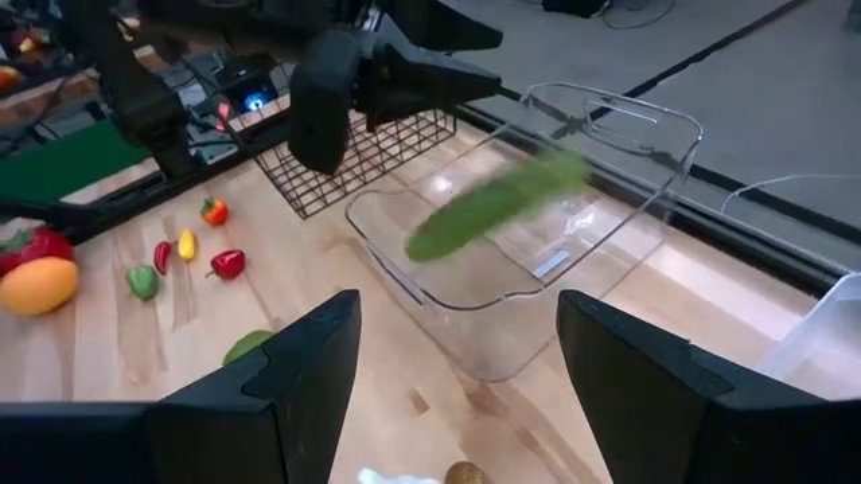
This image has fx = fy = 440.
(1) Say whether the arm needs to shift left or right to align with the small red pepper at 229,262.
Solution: Left.
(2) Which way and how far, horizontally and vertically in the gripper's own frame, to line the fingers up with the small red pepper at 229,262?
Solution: 228 mm left / 133 mm down.
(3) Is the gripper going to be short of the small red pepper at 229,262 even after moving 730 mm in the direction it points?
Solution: No.
